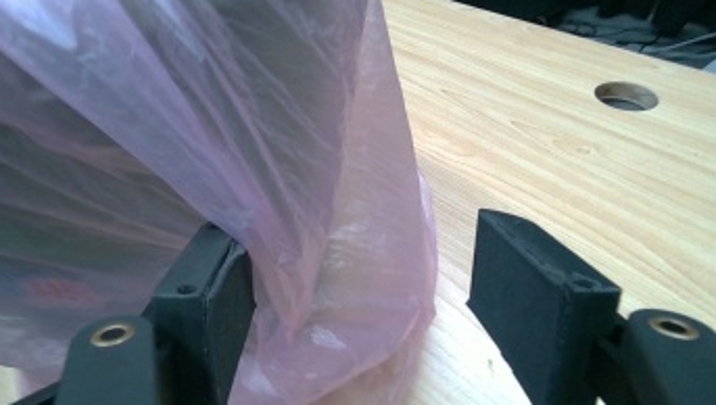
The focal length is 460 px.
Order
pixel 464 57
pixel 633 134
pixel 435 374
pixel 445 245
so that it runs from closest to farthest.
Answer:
1. pixel 435 374
2. pixel 445 245
3. pixel 633 134
4. pixel 464 57

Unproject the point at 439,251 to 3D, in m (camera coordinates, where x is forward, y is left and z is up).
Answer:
(0.289, -0.051, -0.031)

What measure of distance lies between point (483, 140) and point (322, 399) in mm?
241

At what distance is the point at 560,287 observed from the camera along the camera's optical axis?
72 millimetres

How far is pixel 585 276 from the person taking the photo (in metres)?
0.074

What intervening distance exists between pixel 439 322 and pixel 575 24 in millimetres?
2139

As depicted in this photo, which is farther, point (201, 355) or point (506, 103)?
point (506, 103)

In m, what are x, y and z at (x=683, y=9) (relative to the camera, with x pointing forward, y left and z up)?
(1.849, -1.254, 0.746)

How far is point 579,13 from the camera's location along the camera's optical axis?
2096 mm

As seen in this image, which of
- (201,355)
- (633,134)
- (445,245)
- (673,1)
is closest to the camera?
(201,355)

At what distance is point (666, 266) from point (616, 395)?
0.254m

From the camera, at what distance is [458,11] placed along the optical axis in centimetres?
56.6

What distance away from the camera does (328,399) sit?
8.76 inches

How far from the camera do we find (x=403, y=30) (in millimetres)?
533

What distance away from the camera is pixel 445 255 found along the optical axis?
28.7 cm

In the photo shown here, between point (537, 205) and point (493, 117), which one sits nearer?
point (537, 205)

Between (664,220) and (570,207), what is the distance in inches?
2.18

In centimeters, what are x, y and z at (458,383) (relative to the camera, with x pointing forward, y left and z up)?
(22.9, -5.0, -9.0)

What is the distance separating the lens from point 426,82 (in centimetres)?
44.4

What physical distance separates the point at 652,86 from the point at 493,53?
145 mm

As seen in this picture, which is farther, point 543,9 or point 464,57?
point 543,9

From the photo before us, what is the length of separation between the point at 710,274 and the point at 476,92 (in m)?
0.230

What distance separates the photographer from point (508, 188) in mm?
330
